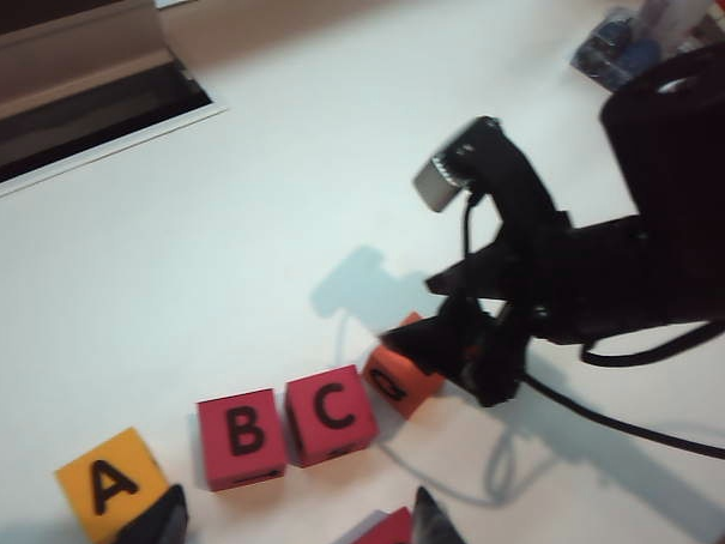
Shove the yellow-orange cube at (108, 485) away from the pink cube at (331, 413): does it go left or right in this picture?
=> Left
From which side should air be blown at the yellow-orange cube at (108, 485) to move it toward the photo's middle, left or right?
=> Left
